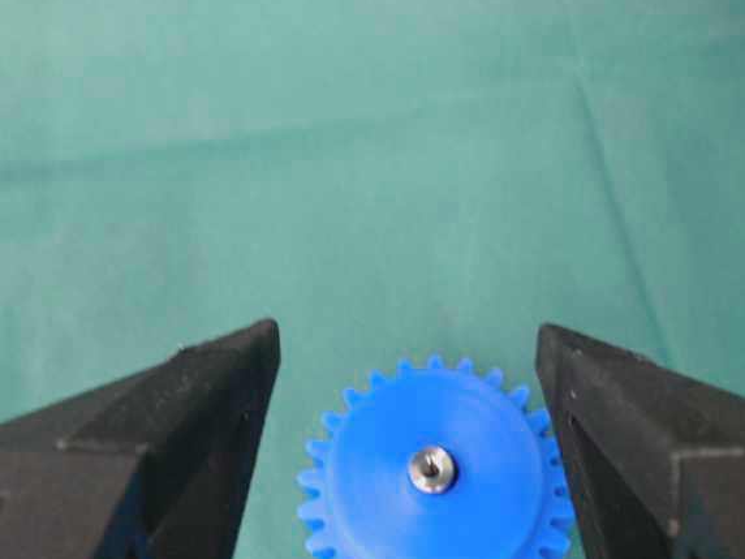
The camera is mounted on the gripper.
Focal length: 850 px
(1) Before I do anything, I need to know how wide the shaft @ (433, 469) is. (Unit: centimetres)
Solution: 1.2 cm.
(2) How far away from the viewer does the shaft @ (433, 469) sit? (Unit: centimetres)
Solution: 22.3 cm.
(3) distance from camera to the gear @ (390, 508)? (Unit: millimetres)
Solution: 222 mm.
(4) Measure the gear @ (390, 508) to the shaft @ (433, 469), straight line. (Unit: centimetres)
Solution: 1.5 cm.
